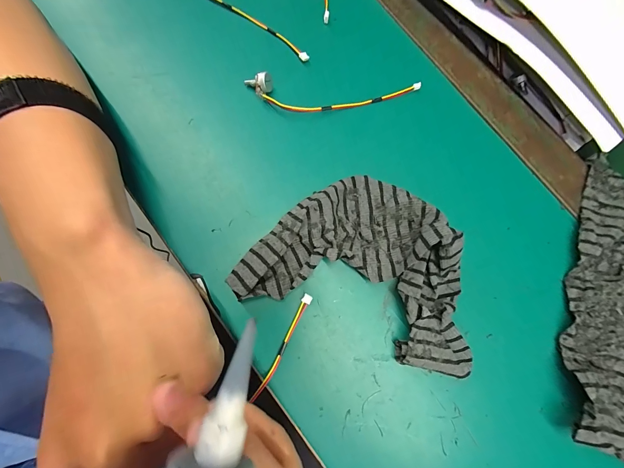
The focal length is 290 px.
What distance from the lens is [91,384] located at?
0.424ft

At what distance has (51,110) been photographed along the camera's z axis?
0.543 feet

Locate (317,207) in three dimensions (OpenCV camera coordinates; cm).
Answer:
(0.4, -2.1, 23.7)

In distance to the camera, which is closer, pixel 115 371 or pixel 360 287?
pixel 115 371

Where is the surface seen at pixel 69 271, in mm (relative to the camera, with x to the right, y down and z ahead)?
(-114, 18, 139)

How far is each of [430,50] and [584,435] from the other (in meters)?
0.348

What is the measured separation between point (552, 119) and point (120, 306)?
0.404m

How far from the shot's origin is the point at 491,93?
0.288 m

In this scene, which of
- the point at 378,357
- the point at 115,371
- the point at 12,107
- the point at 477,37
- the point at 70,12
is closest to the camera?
the point at 115,371

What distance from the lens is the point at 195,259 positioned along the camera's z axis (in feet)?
0.786

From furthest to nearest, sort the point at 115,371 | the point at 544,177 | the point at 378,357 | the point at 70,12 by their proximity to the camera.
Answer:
the point at 70,12 → the point at 544,177 → the point at 378,357 → the point at 115,371

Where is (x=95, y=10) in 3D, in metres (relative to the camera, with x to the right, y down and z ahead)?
(-0.575, -0.593, 0.782)

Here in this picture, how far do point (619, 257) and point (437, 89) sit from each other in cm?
22.0

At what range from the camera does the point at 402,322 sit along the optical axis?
24.3 cm

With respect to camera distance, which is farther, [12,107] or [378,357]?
[378,357]

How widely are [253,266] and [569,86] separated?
324 millimetres

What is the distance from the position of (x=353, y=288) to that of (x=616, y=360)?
212mm

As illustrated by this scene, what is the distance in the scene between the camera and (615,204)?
0.890 feet

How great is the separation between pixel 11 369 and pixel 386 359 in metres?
0.282

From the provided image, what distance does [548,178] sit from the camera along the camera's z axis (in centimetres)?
27.6

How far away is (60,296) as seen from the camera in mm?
139

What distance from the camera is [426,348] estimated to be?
22.4 centimetres

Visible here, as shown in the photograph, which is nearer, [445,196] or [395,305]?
[395,305]
